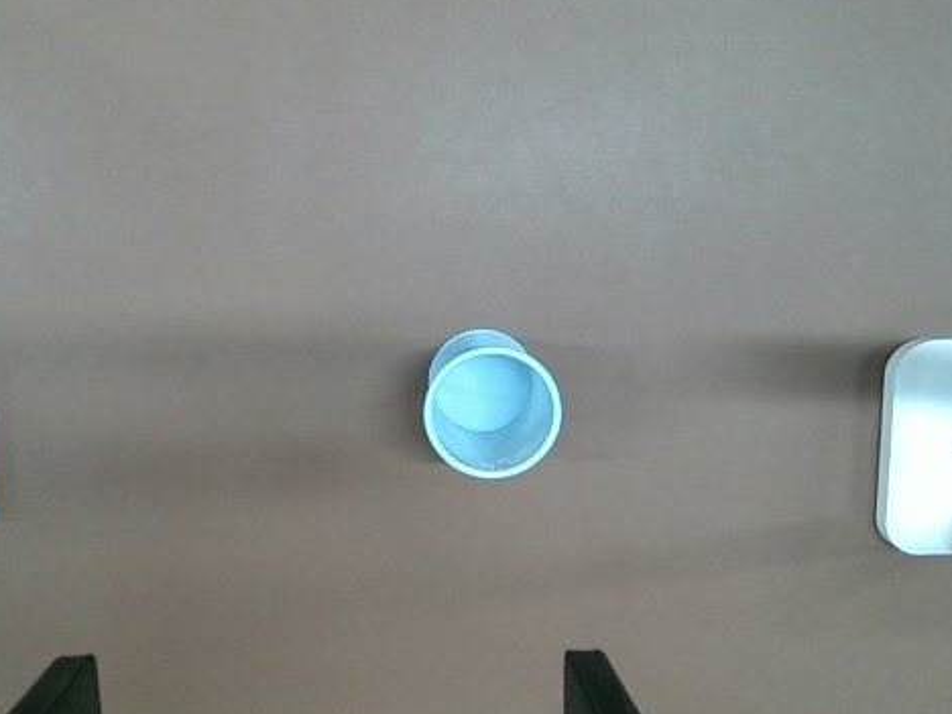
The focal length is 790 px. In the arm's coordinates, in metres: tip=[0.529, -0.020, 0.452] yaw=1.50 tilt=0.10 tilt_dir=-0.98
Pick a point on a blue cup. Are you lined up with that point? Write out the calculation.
Blue cup: at (491, 397)
Spot straight below the gripper: (412, 352)
Gap right in the image: about 0.060 m
Gap up in the image: about -0.033 m
Image right, in the arm's axes = (cos(yaw), sin(yaw)) = (cos(1.50), sin(1.50)) = (0.071, 0.997)
Image up, in the arm's axes = (-sin(yaw), cos(yaw)) = (-0.997, 0.071)
Move = gap right * image right + gap up * image up = 0.060 * (0.071, 0.997) + (-0.033) * (-0.997, 0.071) = (0.037, 0.057) m
New position = tip + move = (0.529, -0.020) + (0.037, 0.057) = (0.566, 0.037) m
Length of the move = sqrt(0.037^2 + 0.057^2) = 0.068 m
Lined up (within 0.02 m)? 0.068 >= 0.02, so no
